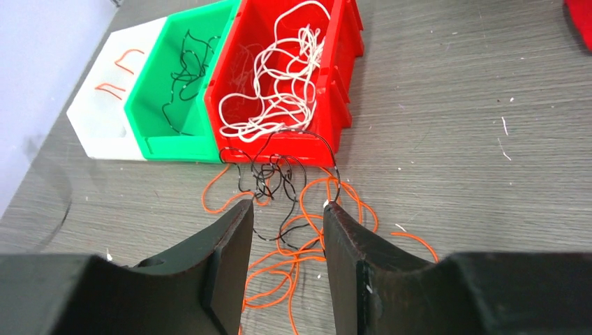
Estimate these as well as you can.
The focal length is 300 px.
<question>Tell me the along-axis distance from the gripper's tips to the red bin seen at (251, 38). A rough figure will do. Tell me briefly.</question>
<answer>24 centimeters.</answer>
<question>how far is the red bin seen at (251, 38) off the gripper centerline, left or right? A rough figure will do. Tell me briefly.</question>
<answer>Around 4 centimeters to the left.</answer>
